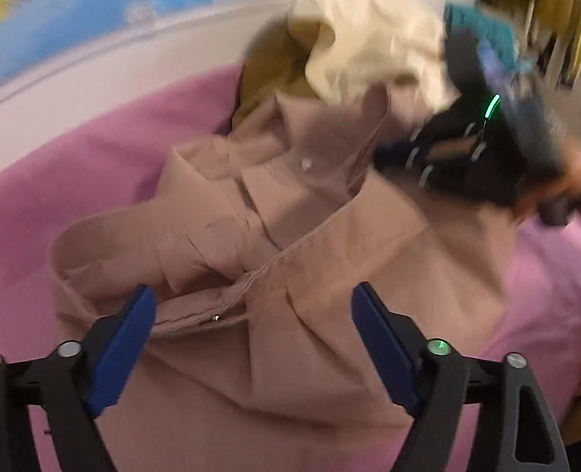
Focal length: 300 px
> Give me the depth of the spot at (126, 87). Reply in plain English.
The spot at (126, 87) sits 26.6 cm from the camera.
> Camera-to-spot at (195, 60) range? Reply in plain English.
The depth of the spot at (195, 60) is 30.4 cm.
> Is the camera more than 13 cm away from the spot at (70, 203)? Reply YES or NO.
YES
> How far off is the spot at (398, 34) from whoever took this picture? Reply in plain English.
Relative to the camera, the spot at (398, 34) sits at a depth of 30.7 cm.
> Checking: how far is the spot at (260, 8) from my camera right now? Reply in plain English.
From the lens, the spot at (260, 8) is about 30.9 cm away.
> Find out if the spot at (335, 48) is farther than 20 cm from the camera
Reply YES or NO.
YES
